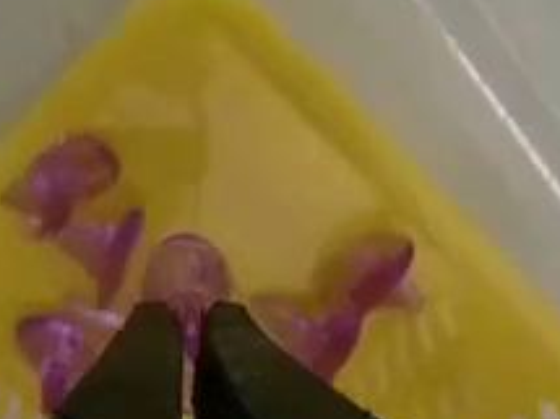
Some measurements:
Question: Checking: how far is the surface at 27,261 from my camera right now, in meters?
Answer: The surface at 27,261 sits about 0.167m away.

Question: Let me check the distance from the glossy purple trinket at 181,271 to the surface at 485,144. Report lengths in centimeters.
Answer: Somewhere around 6.4cm.

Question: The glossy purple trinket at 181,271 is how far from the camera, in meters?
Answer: It's 0.172m away.

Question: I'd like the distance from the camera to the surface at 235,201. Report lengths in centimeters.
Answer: 16.9cm.

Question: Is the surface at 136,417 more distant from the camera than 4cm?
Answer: Yep

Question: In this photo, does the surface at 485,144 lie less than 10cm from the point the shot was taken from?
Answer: Nope

